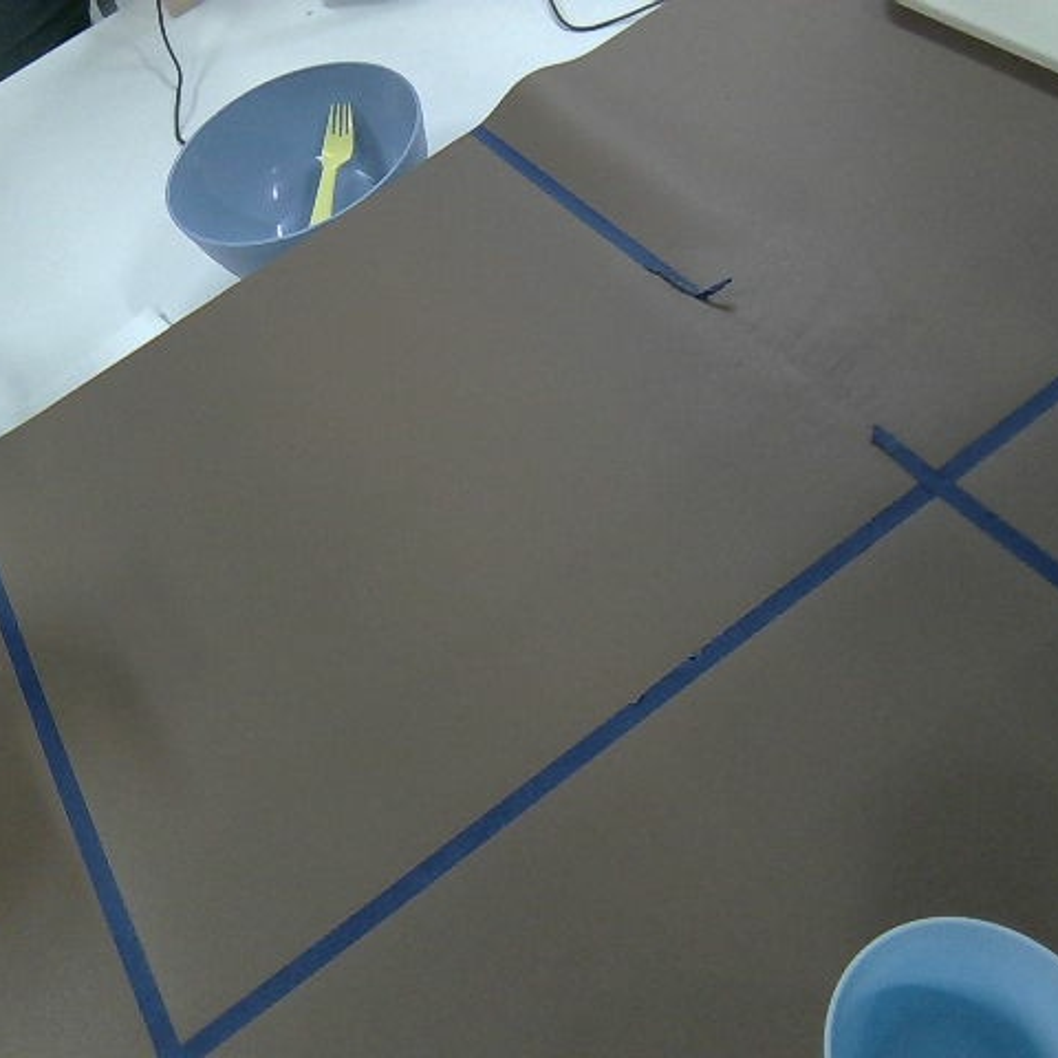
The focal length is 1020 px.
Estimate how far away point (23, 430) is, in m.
0.599
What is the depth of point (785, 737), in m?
0.399
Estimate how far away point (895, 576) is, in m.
0.417
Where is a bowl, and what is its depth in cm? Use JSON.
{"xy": [241, 188], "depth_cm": 72.2}
